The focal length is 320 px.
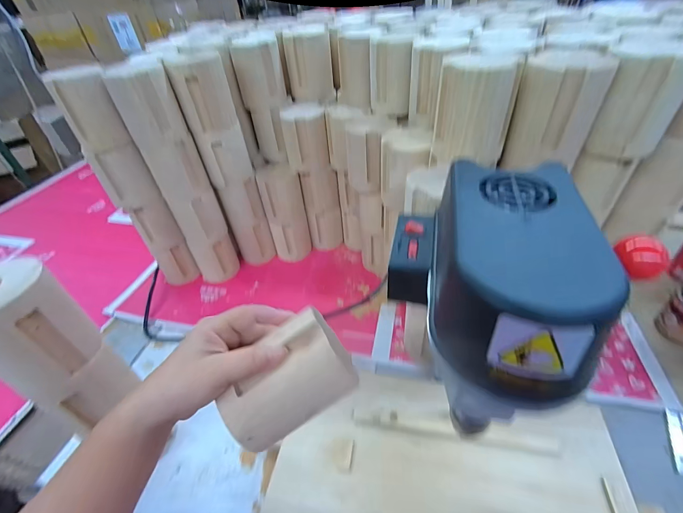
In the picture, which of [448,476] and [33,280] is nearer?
[33,280]

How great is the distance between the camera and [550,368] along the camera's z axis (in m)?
0.152

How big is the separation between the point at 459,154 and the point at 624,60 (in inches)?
6.43

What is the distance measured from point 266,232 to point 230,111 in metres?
0.242

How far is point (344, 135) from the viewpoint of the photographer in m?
0.513

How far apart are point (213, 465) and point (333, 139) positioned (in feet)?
1.691

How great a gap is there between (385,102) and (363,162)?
0.330 ft

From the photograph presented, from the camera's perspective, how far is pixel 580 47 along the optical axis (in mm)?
351

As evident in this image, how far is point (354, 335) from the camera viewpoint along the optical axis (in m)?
0.551

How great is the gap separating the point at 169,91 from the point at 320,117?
0.749ft

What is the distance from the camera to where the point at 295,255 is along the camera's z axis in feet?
2.326

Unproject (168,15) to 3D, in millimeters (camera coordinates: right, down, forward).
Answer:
(-1127, -1566, 2112)

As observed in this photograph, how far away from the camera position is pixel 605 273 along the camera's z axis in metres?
0.155

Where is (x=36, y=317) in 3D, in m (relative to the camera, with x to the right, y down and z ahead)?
(-0.261, 0.052, 0.278)

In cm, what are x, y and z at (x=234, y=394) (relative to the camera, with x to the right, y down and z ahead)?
(-8.2, 10.6, 25.0)

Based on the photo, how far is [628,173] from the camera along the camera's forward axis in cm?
38.7

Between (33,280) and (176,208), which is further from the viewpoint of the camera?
(176,208)

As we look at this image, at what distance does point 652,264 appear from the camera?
196 mm

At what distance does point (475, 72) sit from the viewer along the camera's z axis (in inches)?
12.21

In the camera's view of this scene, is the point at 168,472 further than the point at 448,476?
Yes

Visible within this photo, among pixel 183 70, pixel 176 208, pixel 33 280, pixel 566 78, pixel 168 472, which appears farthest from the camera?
pixel 176 208

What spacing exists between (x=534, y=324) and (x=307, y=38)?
0.576 metres

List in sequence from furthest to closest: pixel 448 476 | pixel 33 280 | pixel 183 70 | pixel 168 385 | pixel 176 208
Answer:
1. pixel 176 208
2. pixel 183 70
3. pixel 448 476
4. pixel 33 280
5. pixel 168 385
